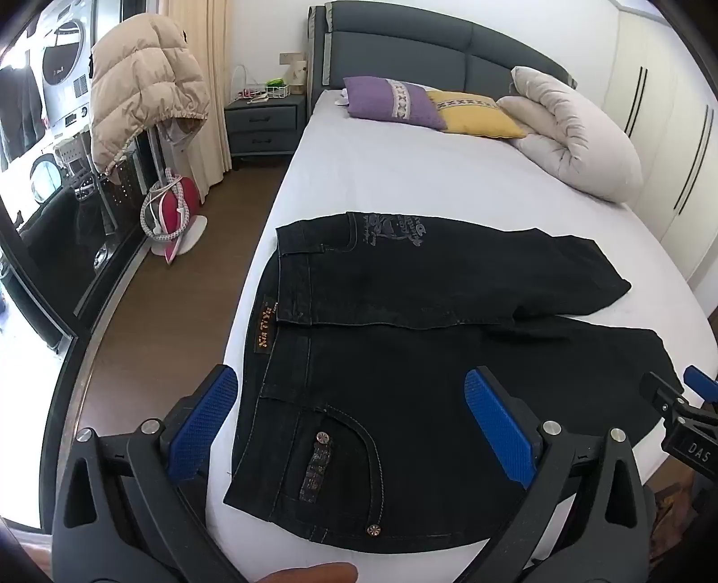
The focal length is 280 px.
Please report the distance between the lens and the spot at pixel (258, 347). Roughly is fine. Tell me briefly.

The camera sees the spot at pixel (258, 347) at a depth of 26 centimetres.

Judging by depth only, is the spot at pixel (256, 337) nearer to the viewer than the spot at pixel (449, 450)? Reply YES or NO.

NO

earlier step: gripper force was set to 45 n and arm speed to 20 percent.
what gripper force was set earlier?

the gripper force was set to 45 n.

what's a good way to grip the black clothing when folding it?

pinch the edges and lift gently

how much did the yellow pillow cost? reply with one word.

unknown

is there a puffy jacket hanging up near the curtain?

yes, a beige puffy jacket is hanging there.

